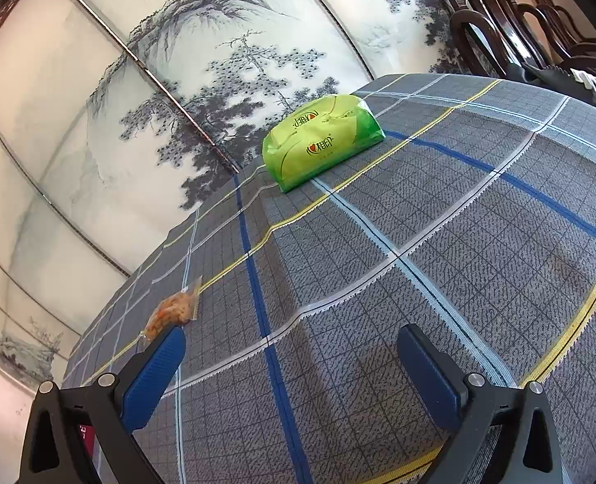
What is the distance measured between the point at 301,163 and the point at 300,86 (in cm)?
45.4

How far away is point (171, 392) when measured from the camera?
0.176 meters

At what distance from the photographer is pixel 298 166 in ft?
0.875

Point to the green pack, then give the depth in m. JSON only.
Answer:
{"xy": [322, 139], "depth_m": 0.251}

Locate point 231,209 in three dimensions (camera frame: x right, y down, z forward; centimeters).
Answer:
(-10.1, -4.9, 37.2)

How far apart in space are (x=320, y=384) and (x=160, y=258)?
429 millimetres

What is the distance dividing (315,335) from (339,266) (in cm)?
5.3

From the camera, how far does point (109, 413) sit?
0.042 metres

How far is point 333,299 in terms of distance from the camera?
0.155m

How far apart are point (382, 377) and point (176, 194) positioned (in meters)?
0.657

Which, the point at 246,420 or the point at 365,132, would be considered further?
the point at 365,132

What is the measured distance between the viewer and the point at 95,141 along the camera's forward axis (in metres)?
0.462

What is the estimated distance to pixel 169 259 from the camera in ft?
1.319

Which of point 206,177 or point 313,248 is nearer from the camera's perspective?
point 313,248

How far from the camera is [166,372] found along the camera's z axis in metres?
0.080

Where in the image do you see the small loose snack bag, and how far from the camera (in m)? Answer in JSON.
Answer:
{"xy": [172, 312], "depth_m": 0.233}

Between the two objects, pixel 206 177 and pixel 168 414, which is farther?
pixel 206 177

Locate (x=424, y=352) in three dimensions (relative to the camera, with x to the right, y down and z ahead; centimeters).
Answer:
(4.7, 4.0, 7.8)

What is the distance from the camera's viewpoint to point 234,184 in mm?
455
